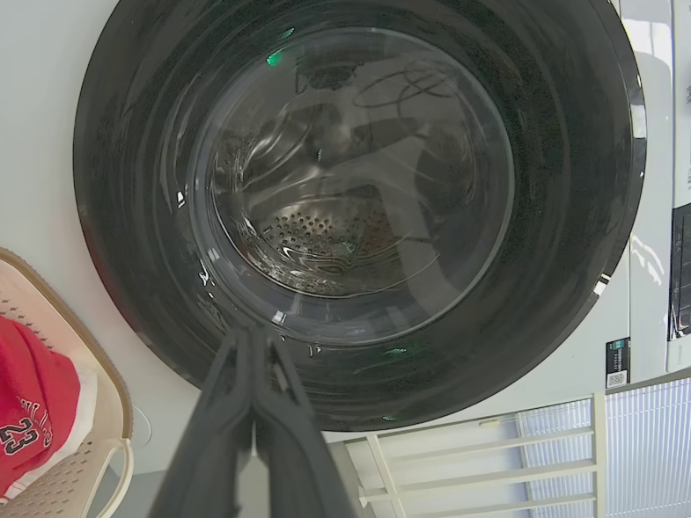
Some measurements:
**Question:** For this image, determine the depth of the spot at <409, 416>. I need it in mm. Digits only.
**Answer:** 436

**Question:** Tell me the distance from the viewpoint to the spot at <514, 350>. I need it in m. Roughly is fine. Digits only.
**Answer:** 0.42

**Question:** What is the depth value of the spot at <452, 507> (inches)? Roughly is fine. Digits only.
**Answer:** 55

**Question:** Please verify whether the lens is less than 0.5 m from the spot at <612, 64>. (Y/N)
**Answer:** Y.

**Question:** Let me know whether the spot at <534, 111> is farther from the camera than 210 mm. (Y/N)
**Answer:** Y.

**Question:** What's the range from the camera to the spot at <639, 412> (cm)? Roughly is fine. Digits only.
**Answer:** 146

